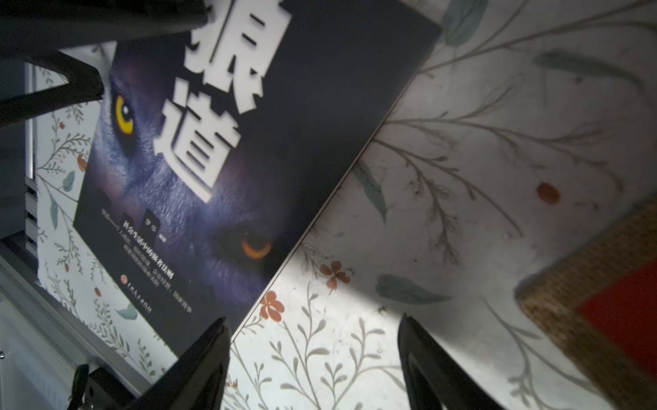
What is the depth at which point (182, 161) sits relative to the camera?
0.424ft

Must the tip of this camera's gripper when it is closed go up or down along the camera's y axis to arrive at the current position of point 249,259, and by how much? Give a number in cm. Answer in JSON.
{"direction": "up", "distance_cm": 2.1}

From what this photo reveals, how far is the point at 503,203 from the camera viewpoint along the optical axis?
8.6 centimetres

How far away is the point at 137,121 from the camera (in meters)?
0.14

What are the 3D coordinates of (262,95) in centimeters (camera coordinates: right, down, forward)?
(-2.6, -4.5, 10.6)

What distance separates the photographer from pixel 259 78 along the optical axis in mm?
105

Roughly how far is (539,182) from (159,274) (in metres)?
0.20

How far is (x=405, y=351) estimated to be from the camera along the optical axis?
0.09m

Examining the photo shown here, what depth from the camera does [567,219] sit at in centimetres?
8.0

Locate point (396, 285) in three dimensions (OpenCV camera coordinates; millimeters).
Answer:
(35, 35, 104)

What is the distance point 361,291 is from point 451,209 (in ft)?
0.17

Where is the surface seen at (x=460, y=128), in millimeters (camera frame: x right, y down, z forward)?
(54, -26, 87)

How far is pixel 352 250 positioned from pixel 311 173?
3.9cm

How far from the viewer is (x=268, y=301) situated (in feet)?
0.43

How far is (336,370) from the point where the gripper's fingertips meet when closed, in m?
0.04

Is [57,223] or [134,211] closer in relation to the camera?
[134,211]

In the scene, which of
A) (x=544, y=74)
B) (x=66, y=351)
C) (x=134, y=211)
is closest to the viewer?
(x=544, y=74)

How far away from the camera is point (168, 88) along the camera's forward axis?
0.12 metres

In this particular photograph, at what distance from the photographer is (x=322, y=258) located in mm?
115

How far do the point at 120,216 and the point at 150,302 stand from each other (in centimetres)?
6.0

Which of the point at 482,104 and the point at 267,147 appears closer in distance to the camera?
the point at 482,104

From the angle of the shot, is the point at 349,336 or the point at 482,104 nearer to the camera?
the point at 482,104

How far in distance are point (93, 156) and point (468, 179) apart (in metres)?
0.23

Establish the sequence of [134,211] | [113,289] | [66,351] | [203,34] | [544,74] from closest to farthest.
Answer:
[544,74], [203,34], [134,211], [113,289], [66,351]

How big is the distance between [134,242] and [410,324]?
0.18 meters

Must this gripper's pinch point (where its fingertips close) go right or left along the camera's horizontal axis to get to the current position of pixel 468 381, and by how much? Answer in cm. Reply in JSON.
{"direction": "right", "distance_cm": 4.0}

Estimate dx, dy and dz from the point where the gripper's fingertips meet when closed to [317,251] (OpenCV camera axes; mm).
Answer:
(-1, -27, 20)
